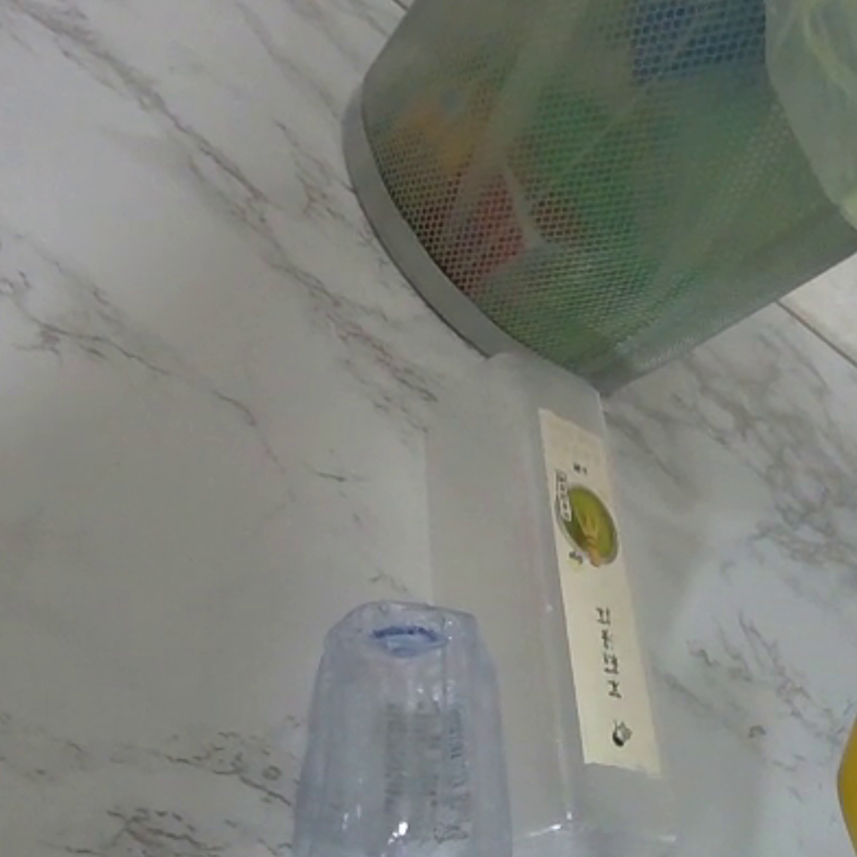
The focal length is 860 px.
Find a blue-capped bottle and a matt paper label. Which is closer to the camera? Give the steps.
Blue-capped bottle: pixel (400, 847), depth ≈ 22.1 cm
Matt paper label: pixel (609, 683), depth ≈ 25.7 cm
Comparison: 22.1 < 25.7
Answer: blue-capped bottle
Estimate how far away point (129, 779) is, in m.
0.216
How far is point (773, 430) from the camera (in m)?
0.568
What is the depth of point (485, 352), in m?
0.397
